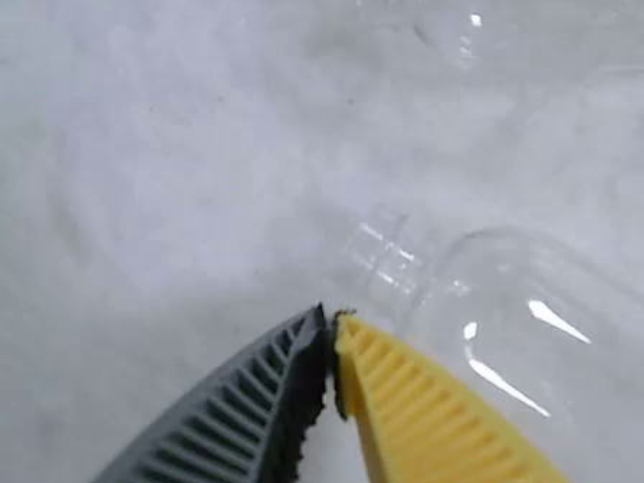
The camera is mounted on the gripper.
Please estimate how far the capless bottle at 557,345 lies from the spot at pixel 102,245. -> 10.6 cm
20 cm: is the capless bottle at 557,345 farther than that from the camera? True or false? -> False
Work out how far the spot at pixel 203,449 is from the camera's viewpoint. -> 9.2 cm
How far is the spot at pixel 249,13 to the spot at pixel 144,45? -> 2.7 cm
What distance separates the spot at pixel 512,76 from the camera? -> 14.7 cm
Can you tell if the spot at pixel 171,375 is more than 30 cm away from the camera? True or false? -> False
